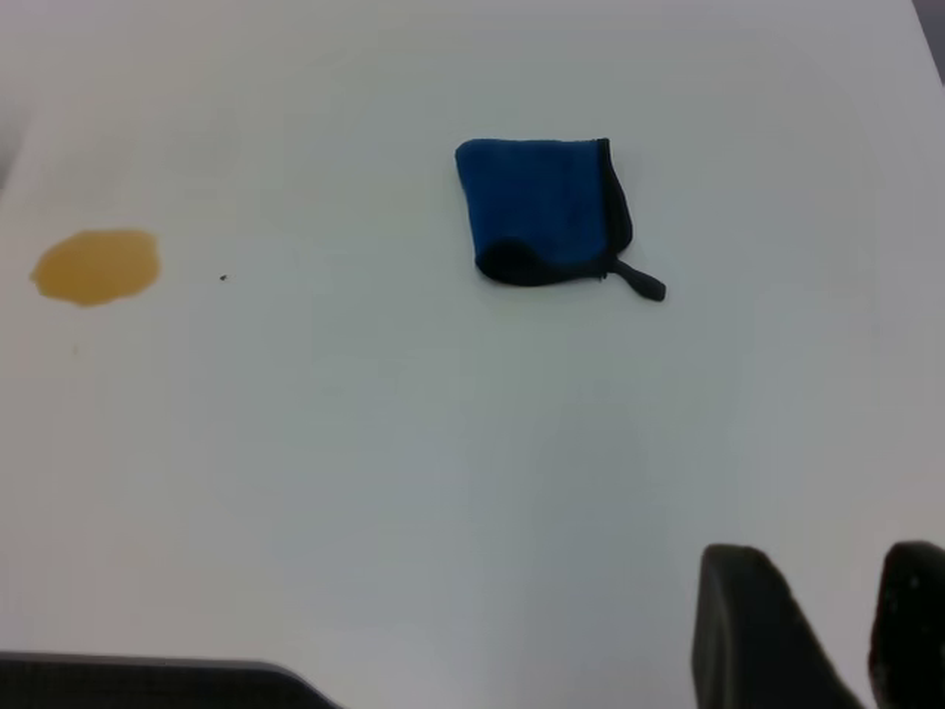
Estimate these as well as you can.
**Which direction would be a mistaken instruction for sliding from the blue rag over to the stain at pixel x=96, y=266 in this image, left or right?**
Right.

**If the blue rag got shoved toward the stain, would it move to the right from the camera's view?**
No.

